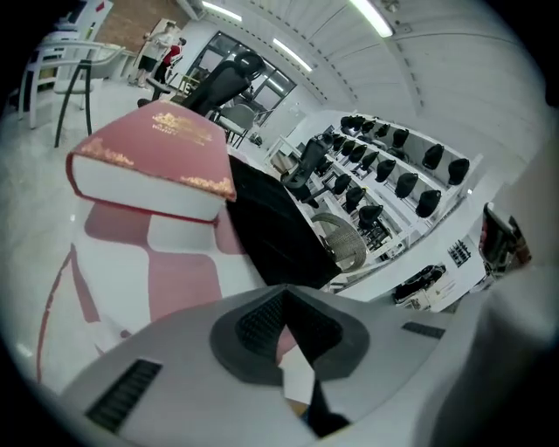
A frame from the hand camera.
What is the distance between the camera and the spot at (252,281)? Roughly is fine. 0.15 m or so.
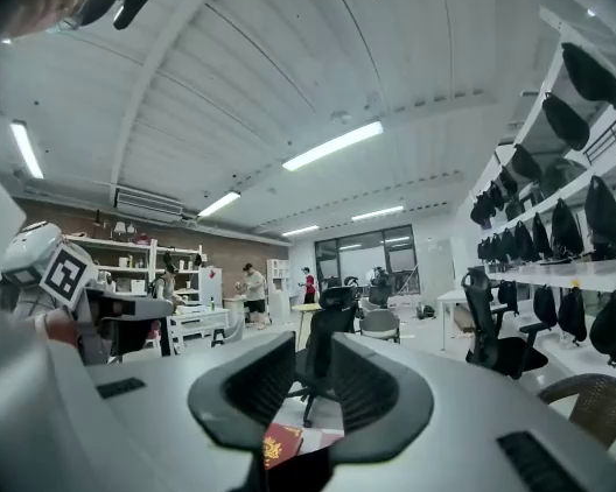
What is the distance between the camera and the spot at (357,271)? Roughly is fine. 4.71 m or so.
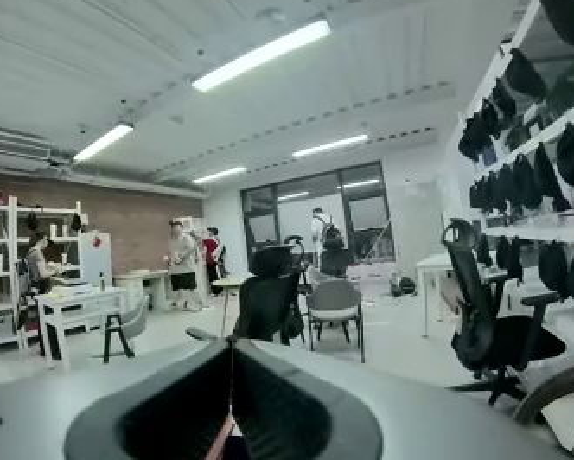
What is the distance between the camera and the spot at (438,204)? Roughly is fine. 4.59 m or so.
